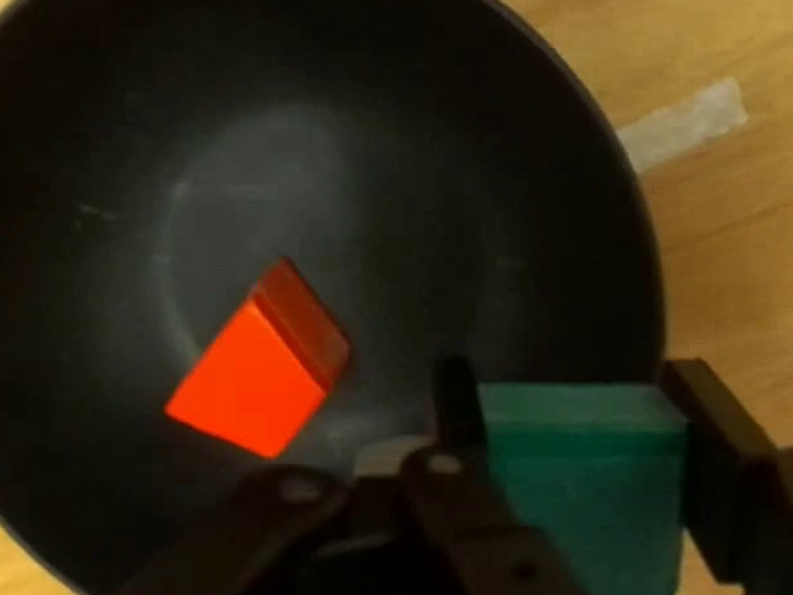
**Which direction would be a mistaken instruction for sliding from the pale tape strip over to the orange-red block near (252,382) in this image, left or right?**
right

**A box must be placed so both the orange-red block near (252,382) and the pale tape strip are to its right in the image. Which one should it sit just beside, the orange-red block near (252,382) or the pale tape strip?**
the orange-red block

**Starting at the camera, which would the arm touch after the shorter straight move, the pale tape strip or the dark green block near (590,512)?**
the dark green block

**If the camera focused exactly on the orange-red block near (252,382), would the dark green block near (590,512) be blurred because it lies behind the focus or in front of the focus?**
in front of the focus

